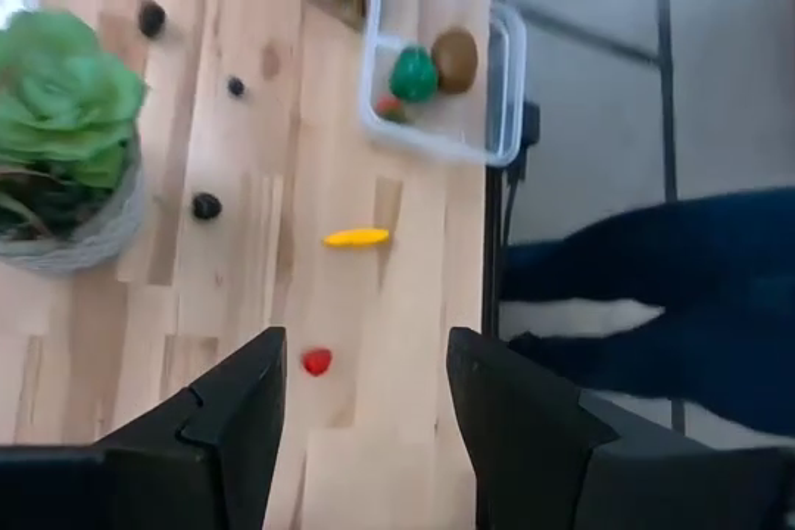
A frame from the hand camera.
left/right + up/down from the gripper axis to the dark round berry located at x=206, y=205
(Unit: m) left: 0.118; down: 0.032
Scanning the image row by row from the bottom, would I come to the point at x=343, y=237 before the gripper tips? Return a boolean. false
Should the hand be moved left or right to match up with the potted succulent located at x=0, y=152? left
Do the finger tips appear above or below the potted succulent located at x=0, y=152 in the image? below
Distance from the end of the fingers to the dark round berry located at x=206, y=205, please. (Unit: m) 0.327
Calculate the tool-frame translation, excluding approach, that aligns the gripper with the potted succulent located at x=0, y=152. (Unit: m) left: 0.174; up: 0.030
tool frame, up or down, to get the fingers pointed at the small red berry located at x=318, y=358 down
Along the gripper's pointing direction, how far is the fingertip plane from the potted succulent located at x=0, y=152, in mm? 140
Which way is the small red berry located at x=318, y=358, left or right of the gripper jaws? left
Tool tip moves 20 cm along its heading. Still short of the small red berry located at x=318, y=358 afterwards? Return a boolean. true
